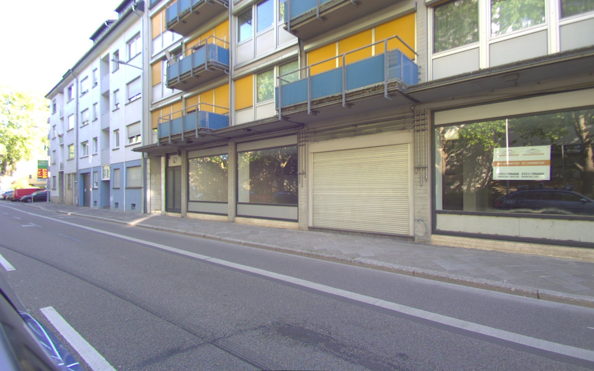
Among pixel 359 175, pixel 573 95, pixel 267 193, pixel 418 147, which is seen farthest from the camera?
pixel 267 193

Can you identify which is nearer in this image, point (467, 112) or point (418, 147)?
point (467, 112)

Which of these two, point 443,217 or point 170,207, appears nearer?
point 443,217

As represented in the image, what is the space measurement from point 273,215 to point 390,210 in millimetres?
4572

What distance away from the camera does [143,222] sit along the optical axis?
1507cm

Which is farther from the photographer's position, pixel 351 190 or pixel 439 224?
pixel 351 190

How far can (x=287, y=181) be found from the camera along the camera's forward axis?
21440mm

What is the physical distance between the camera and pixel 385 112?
8592 millimetres

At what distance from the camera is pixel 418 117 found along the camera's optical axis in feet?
26.2

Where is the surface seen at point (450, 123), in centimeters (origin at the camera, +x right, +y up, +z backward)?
(386, 144, -755)

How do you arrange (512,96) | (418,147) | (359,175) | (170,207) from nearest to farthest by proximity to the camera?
1. (512,96)
2. (418,147)
3. (359,175)
4. (170,207)

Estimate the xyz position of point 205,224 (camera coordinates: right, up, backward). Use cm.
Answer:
(-364, -166, -1299)

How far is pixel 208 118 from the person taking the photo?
12.5 meters

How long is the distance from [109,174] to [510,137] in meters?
25.1

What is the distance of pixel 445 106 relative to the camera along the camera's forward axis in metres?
7.65

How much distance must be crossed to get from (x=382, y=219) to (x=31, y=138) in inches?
3711

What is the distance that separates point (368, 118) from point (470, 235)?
4007mm

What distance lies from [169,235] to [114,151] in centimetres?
1453

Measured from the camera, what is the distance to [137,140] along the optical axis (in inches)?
801

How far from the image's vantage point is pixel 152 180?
18502 mm

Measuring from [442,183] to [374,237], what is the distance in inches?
91.5

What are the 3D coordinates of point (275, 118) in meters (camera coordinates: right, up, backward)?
(-0.54, 2.10, -10.10)

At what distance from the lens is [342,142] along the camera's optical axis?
9.66 metres
